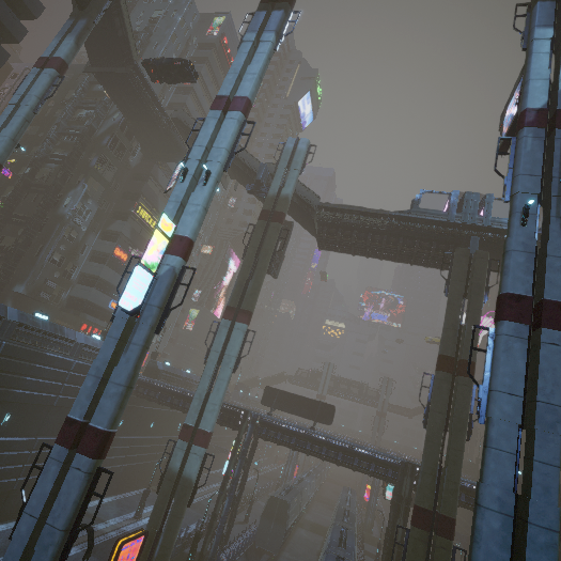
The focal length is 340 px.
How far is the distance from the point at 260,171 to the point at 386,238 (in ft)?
41.9

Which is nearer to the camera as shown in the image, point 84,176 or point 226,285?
point 84,176

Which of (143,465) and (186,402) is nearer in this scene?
(186,402)

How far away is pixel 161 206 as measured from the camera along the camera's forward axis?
48.3m

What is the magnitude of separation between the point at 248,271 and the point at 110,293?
2379 cm

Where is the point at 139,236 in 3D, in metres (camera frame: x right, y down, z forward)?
(-18.32, -5.51, 45.16)

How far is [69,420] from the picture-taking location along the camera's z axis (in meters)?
13.8

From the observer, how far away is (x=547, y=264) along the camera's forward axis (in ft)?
41.1

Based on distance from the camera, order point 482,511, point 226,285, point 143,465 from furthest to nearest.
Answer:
point 226,285, point 143,465, point 482,511

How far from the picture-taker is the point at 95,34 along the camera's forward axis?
33308 mm

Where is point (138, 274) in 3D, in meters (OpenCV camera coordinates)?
(-6.03, -0.21, 14.64)

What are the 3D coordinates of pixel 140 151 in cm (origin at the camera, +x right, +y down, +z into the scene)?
(-1751, -1600, 4423)

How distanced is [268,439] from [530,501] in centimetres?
2255

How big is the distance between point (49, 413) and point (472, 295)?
105 ft

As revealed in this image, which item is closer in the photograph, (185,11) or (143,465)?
(143,465)

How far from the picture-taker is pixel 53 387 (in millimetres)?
25468

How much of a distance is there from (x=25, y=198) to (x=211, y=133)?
3184cm

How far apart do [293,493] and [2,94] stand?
2560 inches

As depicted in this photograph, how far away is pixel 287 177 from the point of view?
30.7m

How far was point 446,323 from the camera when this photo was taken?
74.0 feet

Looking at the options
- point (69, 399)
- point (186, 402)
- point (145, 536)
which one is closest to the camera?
point (145, 536)

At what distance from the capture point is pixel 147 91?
36.6 metres

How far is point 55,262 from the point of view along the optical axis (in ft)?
119
